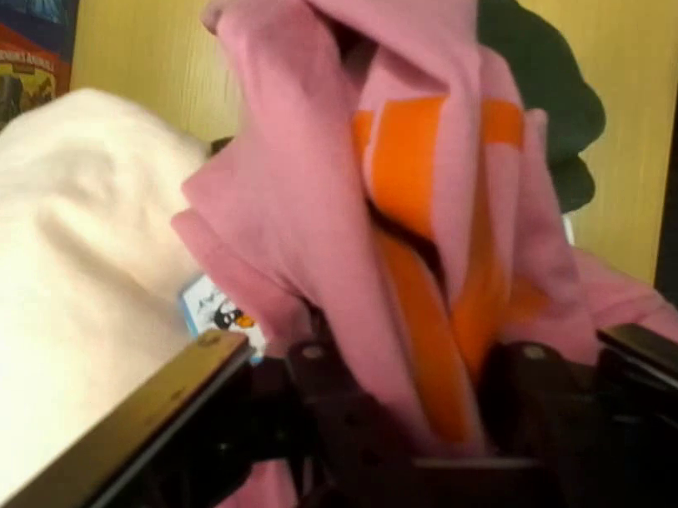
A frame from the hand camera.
> Estimate the distance from the camera to the spot at [620, 141]. [cm] Format: JSON
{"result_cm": 39.7}
> For the log: distance between the spot at [125, 454] and the spot at [373, 423] (cm)? Format: JSON
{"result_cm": 3.9}
> Where along the depth axis is the spot at [177, 90], counting from the camera (cm)? Format: JSON
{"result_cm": 43.1}
